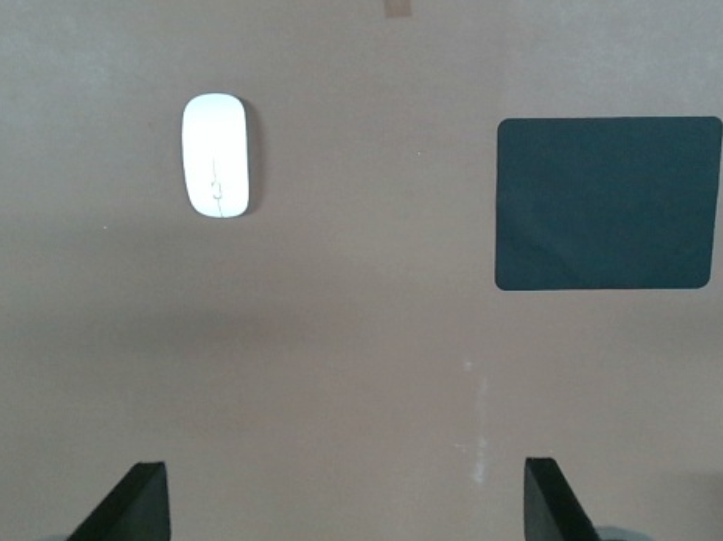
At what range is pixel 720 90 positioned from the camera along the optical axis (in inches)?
20.48

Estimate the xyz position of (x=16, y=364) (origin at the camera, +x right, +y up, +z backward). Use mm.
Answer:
(-351, -95, -629)

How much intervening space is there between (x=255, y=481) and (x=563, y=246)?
0.398m

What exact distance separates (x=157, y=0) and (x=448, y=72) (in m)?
0.266

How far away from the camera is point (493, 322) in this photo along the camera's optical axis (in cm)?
58.9

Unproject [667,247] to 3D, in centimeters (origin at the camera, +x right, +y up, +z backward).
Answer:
(29.2, 2.1, -56.0)

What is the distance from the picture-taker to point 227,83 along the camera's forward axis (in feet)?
1.787

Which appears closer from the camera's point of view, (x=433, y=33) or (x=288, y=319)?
(x=433, y=33)

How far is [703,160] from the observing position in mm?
536

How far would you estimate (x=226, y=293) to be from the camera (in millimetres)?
597

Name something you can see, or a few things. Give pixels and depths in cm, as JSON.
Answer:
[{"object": "mouse", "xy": [215, 156], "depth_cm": 55.7}]

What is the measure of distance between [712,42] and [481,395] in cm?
39.3

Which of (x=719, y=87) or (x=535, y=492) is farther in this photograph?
(x=719, y=87)

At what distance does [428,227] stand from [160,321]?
28.0 centimetres

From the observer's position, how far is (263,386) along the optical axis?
0.620 meters

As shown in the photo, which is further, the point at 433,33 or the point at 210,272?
the point at 210,272

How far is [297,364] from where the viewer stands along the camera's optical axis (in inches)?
24.10

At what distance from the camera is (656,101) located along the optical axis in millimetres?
526
